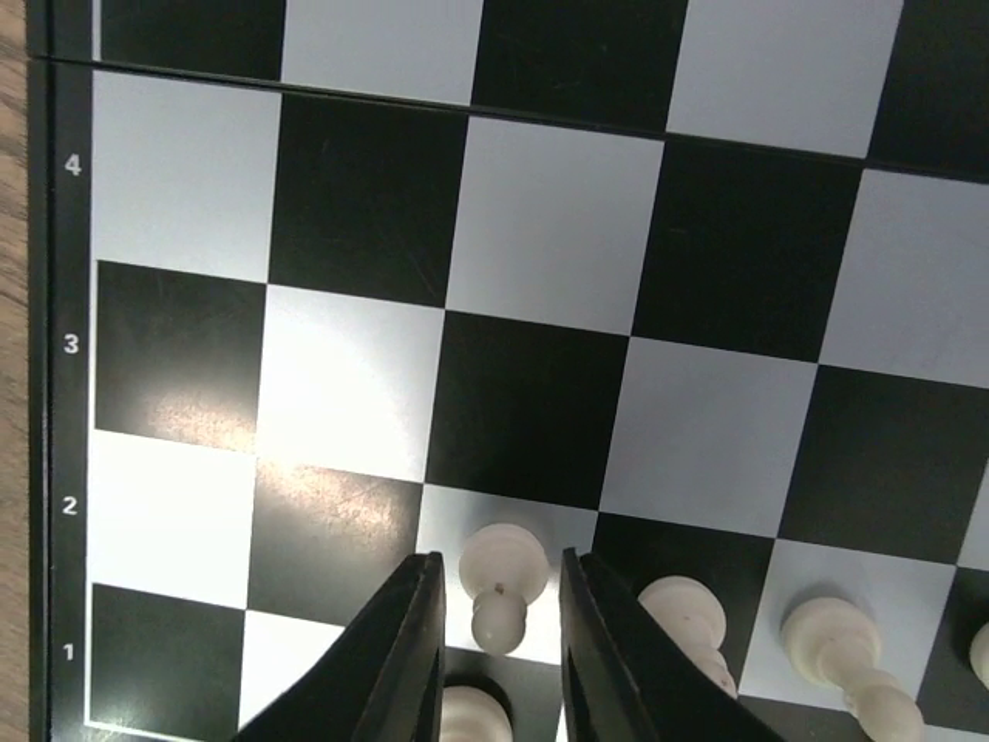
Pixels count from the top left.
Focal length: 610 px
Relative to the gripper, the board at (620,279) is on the right.
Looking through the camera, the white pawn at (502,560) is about 10 centimetres away.
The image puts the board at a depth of 10 centimetres.
